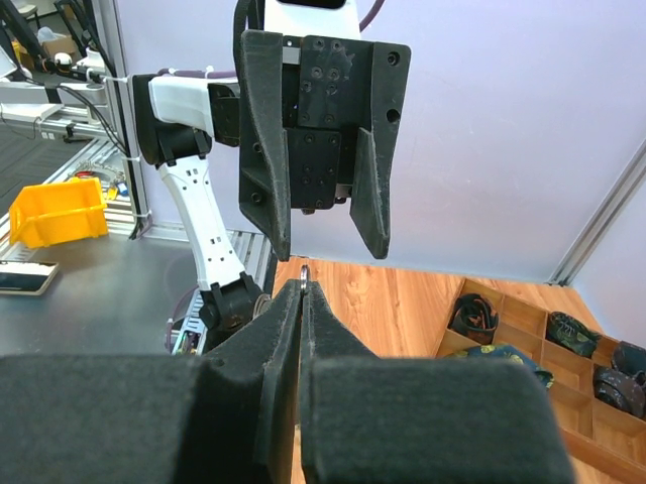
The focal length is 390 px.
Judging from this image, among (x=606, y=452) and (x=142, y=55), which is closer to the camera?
(x=606, y=452)

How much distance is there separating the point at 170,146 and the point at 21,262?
0.452 meters

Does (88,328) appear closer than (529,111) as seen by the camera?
Yes

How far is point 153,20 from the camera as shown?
65.6 centimetres

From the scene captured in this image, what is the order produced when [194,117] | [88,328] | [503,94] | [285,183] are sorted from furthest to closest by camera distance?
[503,94]
[88,328]
[194,117]
[285,183]

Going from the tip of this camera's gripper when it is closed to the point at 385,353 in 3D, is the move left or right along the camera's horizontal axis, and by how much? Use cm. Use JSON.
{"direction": "right", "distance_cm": 12.5}

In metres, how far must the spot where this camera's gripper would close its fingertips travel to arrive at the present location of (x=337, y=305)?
0.655

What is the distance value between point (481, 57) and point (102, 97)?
705 millimetres

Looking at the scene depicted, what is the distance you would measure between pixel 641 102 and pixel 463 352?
1.882 ft

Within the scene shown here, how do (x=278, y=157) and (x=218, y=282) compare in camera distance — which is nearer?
(x=278, y=157)

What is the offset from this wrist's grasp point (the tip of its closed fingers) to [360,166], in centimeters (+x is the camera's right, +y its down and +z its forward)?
(3.0, -6.1, 7.5)

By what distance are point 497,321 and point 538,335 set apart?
0.119m

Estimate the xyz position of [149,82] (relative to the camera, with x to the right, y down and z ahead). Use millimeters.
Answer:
(-215, -199, 492)

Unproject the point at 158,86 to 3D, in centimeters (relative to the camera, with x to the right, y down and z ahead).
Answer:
(-20.0, -19.1, 48.6)

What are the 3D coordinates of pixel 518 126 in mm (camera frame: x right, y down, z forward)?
(387, -220, 761)

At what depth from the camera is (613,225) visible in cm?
85.0

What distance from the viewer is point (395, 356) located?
2.331ft

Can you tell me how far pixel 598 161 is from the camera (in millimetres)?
800

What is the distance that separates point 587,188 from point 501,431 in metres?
0.990

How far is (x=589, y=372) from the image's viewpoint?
681mm

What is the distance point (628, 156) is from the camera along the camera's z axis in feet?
2.593

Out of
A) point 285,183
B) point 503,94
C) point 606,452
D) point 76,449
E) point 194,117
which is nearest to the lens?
point 76,449

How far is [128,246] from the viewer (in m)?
0.841

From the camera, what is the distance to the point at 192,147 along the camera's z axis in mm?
560

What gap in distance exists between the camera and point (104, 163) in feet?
3.545

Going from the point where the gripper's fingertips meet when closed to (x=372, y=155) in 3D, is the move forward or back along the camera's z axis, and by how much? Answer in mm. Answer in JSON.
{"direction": "forward", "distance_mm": 57}

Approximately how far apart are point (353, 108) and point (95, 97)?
2.306 ft
